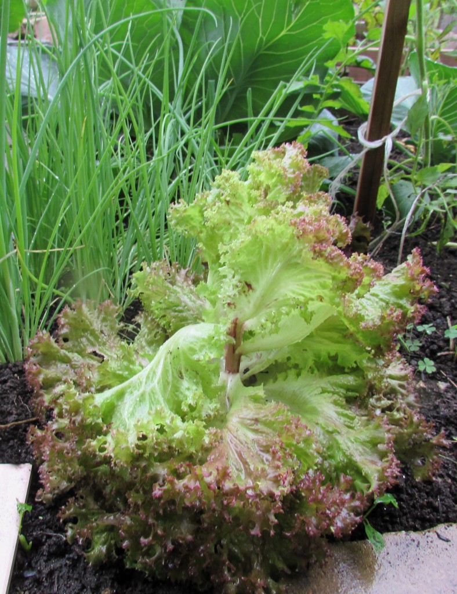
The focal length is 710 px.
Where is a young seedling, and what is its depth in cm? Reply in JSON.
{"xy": [369, 527], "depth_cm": 53.6}
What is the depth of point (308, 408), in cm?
54.5
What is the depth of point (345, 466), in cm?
52.1
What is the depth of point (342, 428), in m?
0.532
